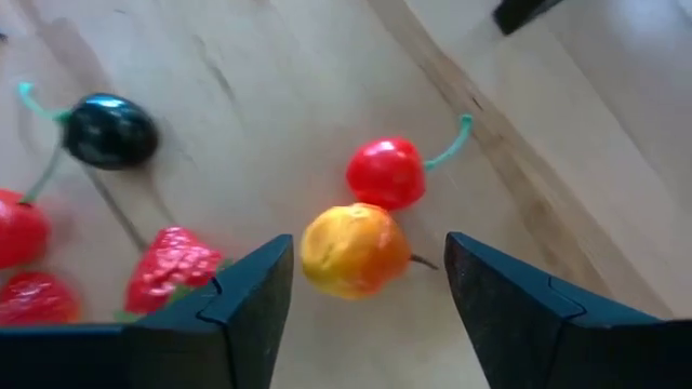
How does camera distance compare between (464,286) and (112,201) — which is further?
(112,201)

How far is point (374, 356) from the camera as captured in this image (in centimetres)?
12.2

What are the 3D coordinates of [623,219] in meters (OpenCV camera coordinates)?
(0.108, 0.010, 0.135)

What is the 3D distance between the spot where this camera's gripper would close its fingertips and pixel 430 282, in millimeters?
30

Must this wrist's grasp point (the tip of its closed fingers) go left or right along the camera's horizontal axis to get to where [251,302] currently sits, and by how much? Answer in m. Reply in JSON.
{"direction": "left", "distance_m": 0.029}

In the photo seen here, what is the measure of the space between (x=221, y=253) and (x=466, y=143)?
0.319 feet

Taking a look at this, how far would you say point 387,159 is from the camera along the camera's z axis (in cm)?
10.9

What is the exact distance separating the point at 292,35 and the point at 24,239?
0.356 ft

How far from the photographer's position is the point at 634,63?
0.142 m

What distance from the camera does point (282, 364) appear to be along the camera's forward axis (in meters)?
0.119

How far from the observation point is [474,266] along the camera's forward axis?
0.086 meters

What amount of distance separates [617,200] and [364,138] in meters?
0.101

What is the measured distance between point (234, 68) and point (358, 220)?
7.4cm

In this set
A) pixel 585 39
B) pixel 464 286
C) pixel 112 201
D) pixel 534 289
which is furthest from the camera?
pixel 585 39

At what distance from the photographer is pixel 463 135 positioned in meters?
0.133

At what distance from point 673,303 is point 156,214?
19.3cm

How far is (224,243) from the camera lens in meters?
0.122

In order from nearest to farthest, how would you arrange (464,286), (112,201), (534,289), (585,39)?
(534,289), (464,286), (112,201), (585,39)

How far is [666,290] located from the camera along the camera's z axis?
133 mm

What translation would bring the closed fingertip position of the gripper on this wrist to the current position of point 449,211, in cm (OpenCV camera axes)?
(2.8, -1.2, 2.0)

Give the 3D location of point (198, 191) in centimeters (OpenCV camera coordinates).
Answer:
(-5.0, 0.0, 12.3)

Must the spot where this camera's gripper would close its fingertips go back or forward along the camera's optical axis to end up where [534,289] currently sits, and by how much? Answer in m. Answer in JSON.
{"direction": "back", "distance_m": 0.040}

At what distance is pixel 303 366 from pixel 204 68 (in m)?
0.111

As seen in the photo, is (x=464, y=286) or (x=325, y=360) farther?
(x=325, y=360)

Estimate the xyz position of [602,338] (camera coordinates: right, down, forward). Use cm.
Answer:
(3.7, 2.1, 5.0)

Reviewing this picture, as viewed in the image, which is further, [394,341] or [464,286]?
[394,341]

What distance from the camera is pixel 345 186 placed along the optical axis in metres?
0.127
